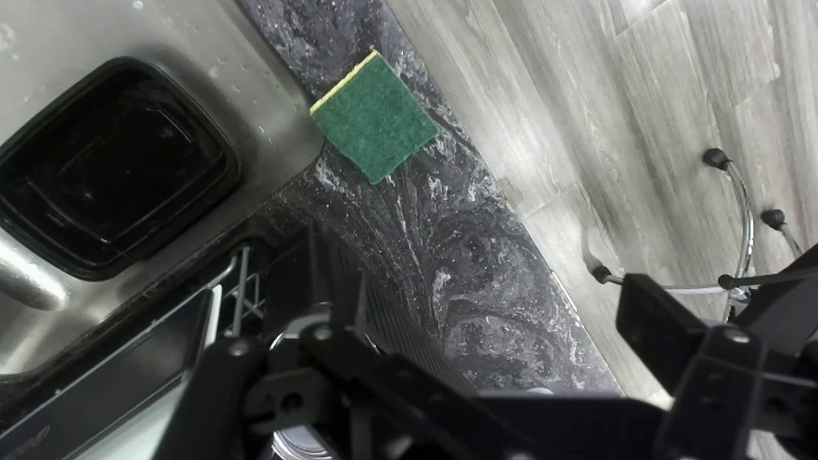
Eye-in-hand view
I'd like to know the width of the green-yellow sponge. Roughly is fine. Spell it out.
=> Three inches
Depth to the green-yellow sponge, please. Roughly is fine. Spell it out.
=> Fourteen inches
